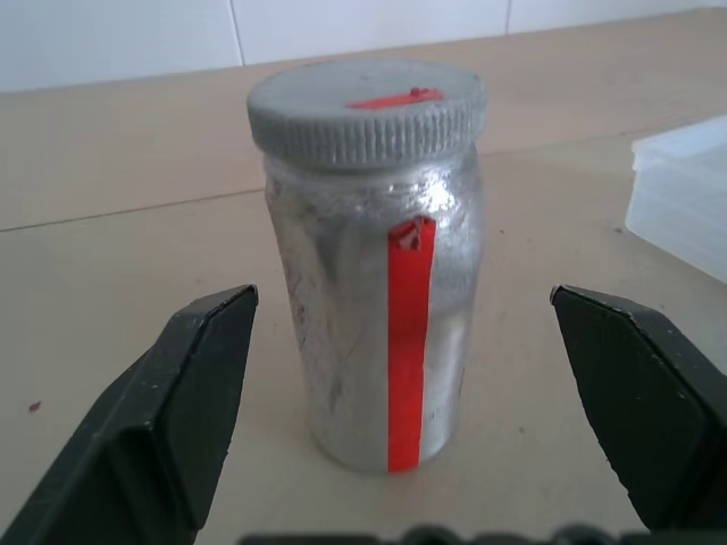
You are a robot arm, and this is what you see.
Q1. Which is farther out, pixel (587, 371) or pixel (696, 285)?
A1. Farther: pixel (696, 285)

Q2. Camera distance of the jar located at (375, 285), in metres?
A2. About 0.100 metres.

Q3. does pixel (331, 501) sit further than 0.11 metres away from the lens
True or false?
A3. true

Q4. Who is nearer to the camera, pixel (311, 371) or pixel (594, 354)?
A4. Pixel (594, 354) is closer.

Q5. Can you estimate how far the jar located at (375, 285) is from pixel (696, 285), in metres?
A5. Looks like 0.193 metres.

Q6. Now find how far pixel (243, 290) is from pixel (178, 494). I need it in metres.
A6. That's roughly 0.044 metres.

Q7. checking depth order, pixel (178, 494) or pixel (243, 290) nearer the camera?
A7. It's pixel (178, 494).

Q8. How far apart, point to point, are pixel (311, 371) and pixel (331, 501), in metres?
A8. I'd say 0.041 metres.

